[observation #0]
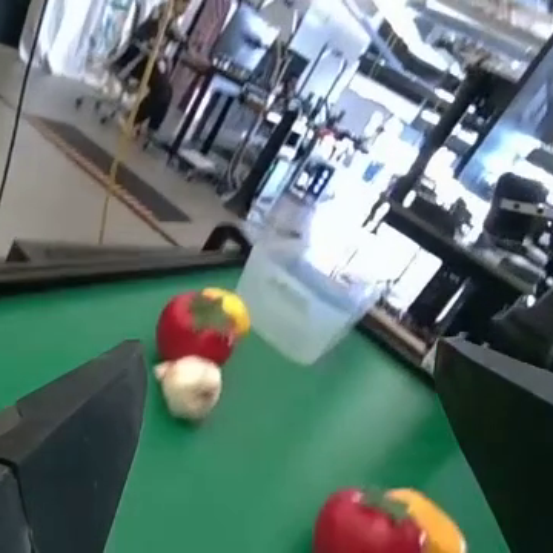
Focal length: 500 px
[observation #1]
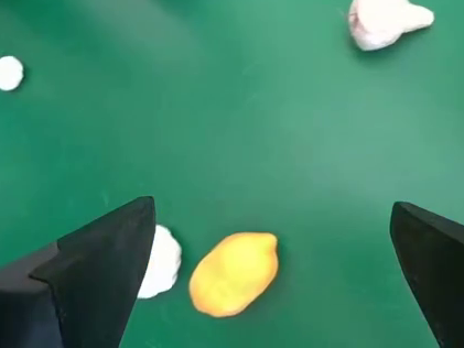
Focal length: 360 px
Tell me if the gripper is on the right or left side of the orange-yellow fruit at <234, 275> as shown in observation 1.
right
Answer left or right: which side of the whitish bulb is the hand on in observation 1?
left
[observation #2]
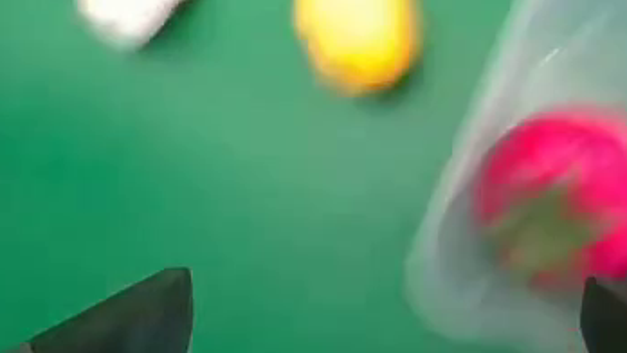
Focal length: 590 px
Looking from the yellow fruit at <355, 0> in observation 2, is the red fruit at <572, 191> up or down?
down
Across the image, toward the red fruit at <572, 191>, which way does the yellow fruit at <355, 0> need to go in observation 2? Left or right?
right
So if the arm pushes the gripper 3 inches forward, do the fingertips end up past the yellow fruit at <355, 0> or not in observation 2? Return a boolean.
false
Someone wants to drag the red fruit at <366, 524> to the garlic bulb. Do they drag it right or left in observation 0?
left
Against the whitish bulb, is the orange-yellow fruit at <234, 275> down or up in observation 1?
down
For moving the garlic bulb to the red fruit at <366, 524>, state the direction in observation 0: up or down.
down
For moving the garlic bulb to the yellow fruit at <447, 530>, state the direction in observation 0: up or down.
down
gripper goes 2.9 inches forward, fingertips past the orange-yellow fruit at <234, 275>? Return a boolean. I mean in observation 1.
false
